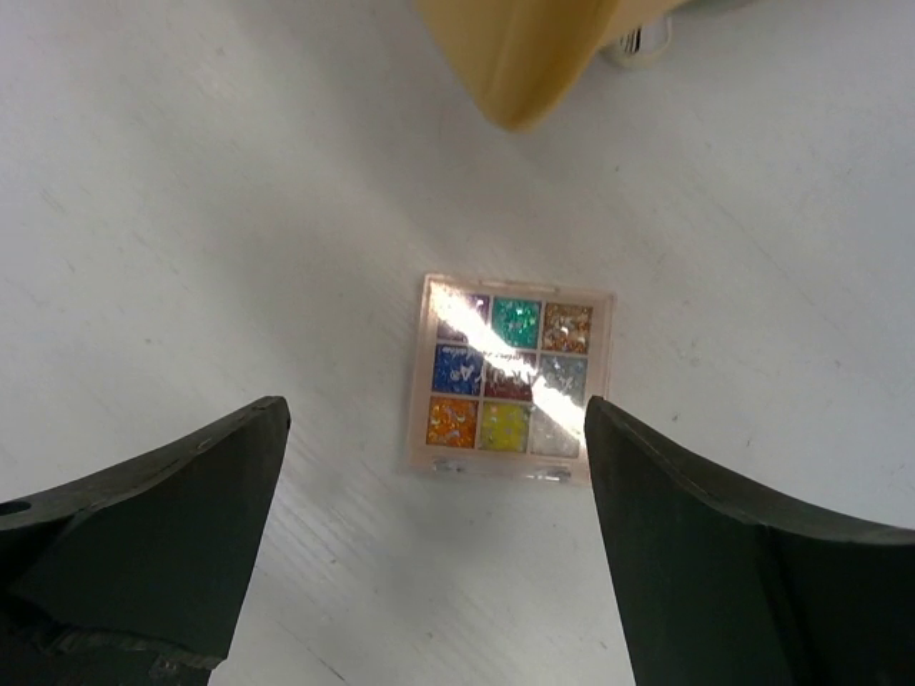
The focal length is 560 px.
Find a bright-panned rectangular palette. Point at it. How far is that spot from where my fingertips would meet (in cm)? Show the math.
Where the fingertips would meet: pixel (434, 413), depth ≈ 14.9 cm
Bright-panned rectangular palette: pixel (512, 356), depth ≈ 20.8 cm
Ahead = object depth − fingertip depth = 20.8 − 14.9 = 5.9 cm
Right of the fingertips ≈ 2.6 cm
Down from the fingertips ≈ -1.5 cm
Straight-line distance = √(ahead² + right² + down²) = √(5.9² + 2.6² + (-1.5)²) = 6.6 cm
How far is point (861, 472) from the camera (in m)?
0.21
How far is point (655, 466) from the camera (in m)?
0.10
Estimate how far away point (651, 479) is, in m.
0.10
